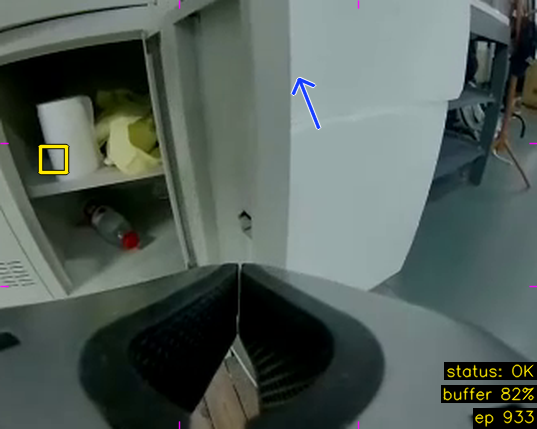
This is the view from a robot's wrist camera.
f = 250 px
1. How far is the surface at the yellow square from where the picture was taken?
~322 mm
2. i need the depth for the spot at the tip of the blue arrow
~285 mm
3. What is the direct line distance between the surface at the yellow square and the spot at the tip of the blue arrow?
~417 mm
